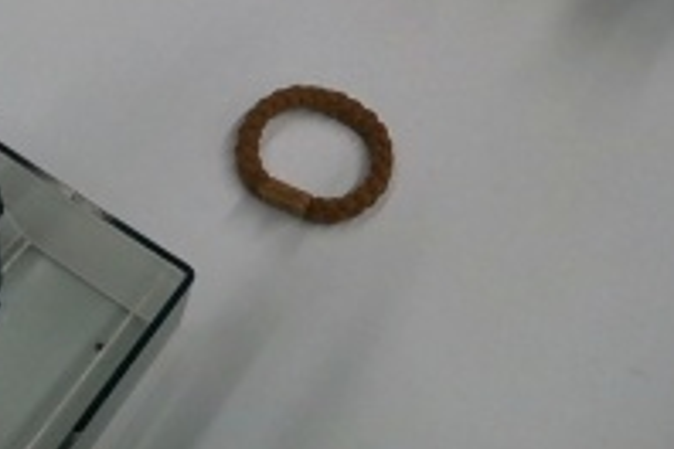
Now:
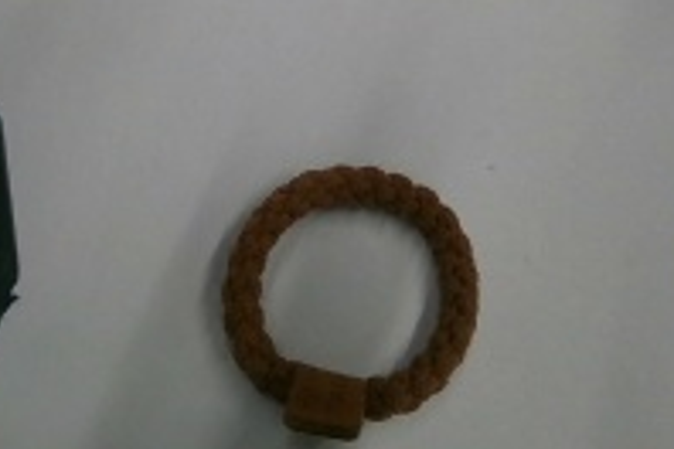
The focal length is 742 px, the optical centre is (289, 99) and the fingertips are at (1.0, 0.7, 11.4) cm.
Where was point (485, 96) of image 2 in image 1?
[417, 77]
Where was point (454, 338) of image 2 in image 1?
[371, 187]
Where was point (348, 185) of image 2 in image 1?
[320, 96]
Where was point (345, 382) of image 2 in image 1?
[303, 192]
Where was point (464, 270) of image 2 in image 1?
[385, 154]
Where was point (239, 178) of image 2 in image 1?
[257, 89]
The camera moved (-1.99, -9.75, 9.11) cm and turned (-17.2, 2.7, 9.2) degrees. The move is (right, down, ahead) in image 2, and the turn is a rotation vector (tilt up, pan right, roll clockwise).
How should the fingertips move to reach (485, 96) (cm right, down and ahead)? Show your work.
Same point in image 1: (417, 77)
Lens distortion: small
Corrected for the turn = (417, 77) rotated by (17.2, -2.7, -9.2) degrees = (364, -172)
Shift in y = -172 - 96 = -268 px
Pixels from centre = -172 - 99 = -271 px
Depth = (focal length × move down - pixels from centre × move ahead) / shift = (742 × (-9.75) - (-271) × 9.11) / (-268) = (-7234.5 - (-2468.81)) / (-268) = -4765.69 / (-268) = 17.8 cm
Right of the camera = (x - centre x) × depth / focal length = (485 - 289) × 17.8 / 742 = 4.7 cm
Down from the camera = (y - centre y) × depth / focal length = (96 - 99) × 17.8 / 742 = -0.1 cm
From the fingertips = (right, down, depth) - fingertips = (4.7, -0.1, 17.8) - (1.0, 0.7, 11.4) = (3.7, -0.8, 6.4) cm
Between the fingers? no
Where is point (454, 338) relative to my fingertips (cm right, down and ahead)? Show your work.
Same point in image 1: (371, 187)
Lens distortion: small
Corrected for the turn = (371, 187) rotated by (17.2, -2.7, -9.2) degrees = (331, -48)
Shift in y = -48 - 338 = -386 px
Pixels from centre = -48 - 99 = -147 px
Depth = (focal length × move down - pixels from centre × move ahead) / shift = (742 × (-9.75) - (-147) × 9.11) / (-386) = (-7234.5 - (-1339.17)) / (-386) = -5895.33 / (-386) = 15.3 cm
Right of the camera = (x - centre x) × depth / focal length = (454 - 289) × 15.3 / 742 = 3.4 cm
Down from the camera = (y - centre y) × depth / focal length = (338 - 99) × 15.3 / 742 = 4.9 cm
From the fingertips = (right, down, depth) - fingertips = (3.4, 4.9, 15.3) - (1.0, 0.7, 11.4) = (2.4, 4.2, 3.9) cm
Between the fingers? no
